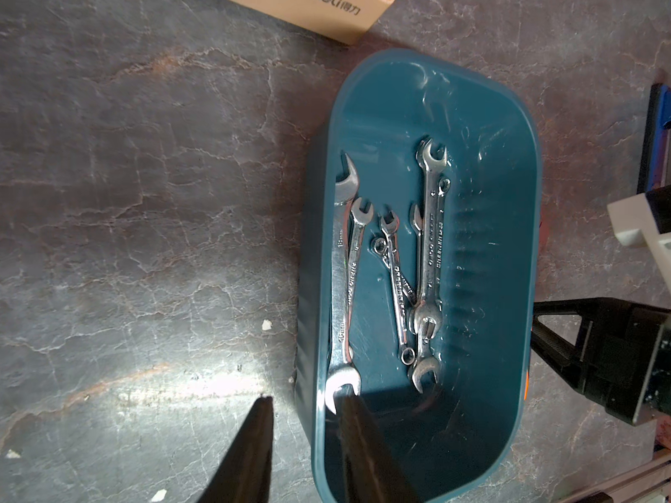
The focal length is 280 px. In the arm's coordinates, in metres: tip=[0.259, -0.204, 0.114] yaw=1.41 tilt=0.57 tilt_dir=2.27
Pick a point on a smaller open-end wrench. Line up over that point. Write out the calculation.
Smaller open-end wrench: pixel (379, 243)
Spot straight below the gripper: (247, 322)
Gap right in the picture ≈ 0.102 m
Gap up in the picture ≈ 0.048 m
Picture right, in the arm's axes = (cos(yaw), sin(yaw)) = (cos(1.41), sin(1.41)) = (0.160, 0.987)
Picture up, in the arm's axes = (-sin(yaw), cos(yaw)) = (-0.987, 0.160)
Move = gap right × picture right + gap up × picture up = 0.102 × (0.160, 0.987) + 0.048 × (-0.987, 0.160) = (-0.031, 0.108) m
New position = tip + move = (0.259, -0.204) + (-0.031, 0.108) = (0.228, -0.096) m
Distance to move = √((-0.031)² + 0.108²) = 0.112 m
Lined up before moving (within 0.02 m)? 0.112 ≥ 0.02, so no
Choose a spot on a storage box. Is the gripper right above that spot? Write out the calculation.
Storage box: pixel (340, 19)
Spot straight below the gripper: (247, 322)
Gap right in the picture ≈ 0.054 m
Gap up in the picture ≈ 0.181 m
Picture right, in the arm's axes = (cos(yaw), sin(yaw)) = (cos(1.41), sin(1.41)) = (0.160, 0.987)
Picture up, in the arm's axes = (-sin(yaw), cos(yaw)) = (-0.987, 0.160)
Move = gap right × picture right + gap up × picture up = 0.054 × (0.160, 0.987) + 0.181 × (-0.987, 0.160) = (-0.170, 0.082) m
New position = tip + move = (0.259, -0.204) + (-0.170, 0.082) = (0.089, -0.122) m
Distance to move = √((-0.170)² + 0.082²) = 0.189 m
Lined up (within 0.02 m)? 0.189 ≥ 0.02, so no
